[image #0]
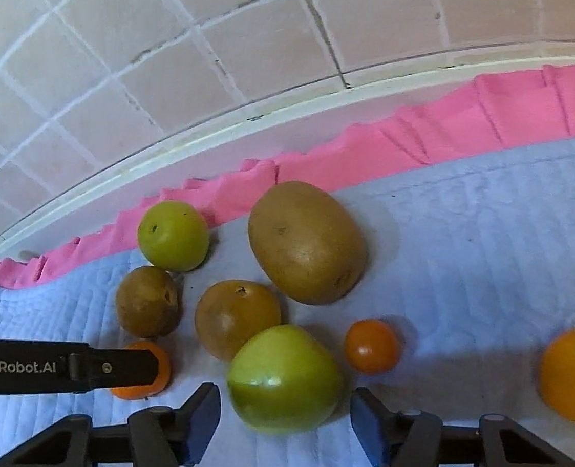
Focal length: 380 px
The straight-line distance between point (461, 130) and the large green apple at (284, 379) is 7.8 inches.
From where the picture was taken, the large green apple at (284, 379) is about 6.0 inches away.
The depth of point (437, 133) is 9.5 inches.
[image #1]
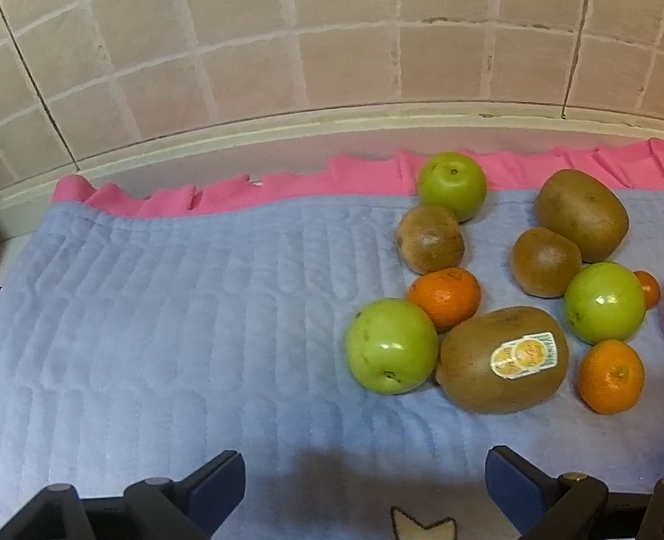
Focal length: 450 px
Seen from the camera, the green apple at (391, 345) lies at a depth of 7.7 inches.
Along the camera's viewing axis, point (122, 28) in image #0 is 9.3 inches out.
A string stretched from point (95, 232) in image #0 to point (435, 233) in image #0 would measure 14.0 inches.
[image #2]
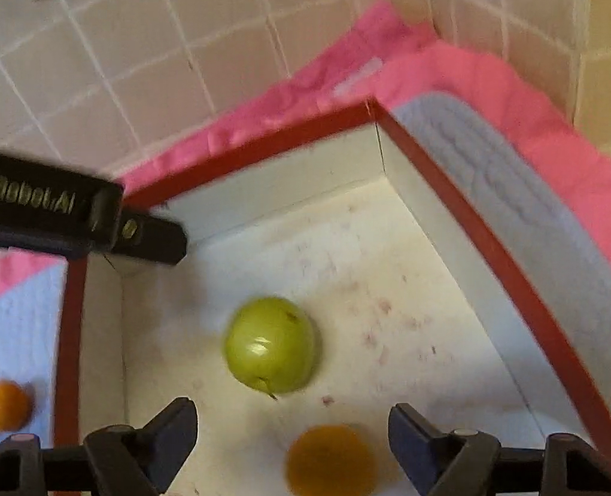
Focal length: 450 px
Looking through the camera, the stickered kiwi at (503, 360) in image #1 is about 7.3 inches away.
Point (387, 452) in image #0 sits 3.2 inches from the camera.
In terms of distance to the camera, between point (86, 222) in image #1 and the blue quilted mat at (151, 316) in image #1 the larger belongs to point (86, 222) in image #1.
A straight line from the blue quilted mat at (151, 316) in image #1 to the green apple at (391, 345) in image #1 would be 4.9 inches long.
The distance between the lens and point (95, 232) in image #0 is 15.7 inches.
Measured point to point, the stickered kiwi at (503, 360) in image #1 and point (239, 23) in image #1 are 11.0 inches apart.
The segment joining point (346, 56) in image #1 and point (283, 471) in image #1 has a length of 11.1 inches.
